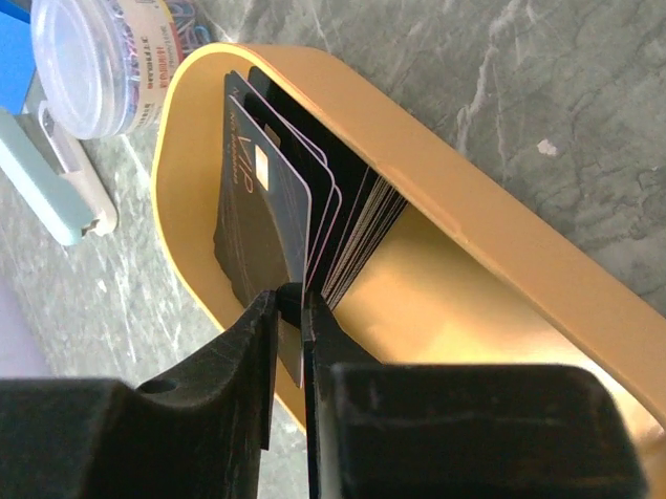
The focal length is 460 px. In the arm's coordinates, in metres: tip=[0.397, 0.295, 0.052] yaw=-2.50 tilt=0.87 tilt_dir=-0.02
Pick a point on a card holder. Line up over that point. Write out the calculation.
Card holder: pixel (476, 290)
Where the gripper would land: (298, 303)
Error right in the picture ≈ 0.044 m
Error up in the picture ≈ 0.006 m
Picture right, in the arm's axes = (cos(yaw), sin(yaw)) = (cos(-2.50), sin(-2.50)) = (-0.801, -0.598)
Picture up, in the arm's axes = (-sin(yaw), cos(yaw)) = (0.598, -0.801)
Move = error right · picture right + error up · picture up = 0.044 · (-0.801, -0.598) + 0.006 · (0.598, -0.801) = (-0.032, -0.031) m
Target = tip + move = (0.397, 0.295) + (-0.032, -0.031) = (0.365, 0.264) m
Length of the move = √((-0.032)² + (-0.031)²) = 0.045 m
Lined up already (within 0.02 m)? 0.045 ≥ 0.02, so no
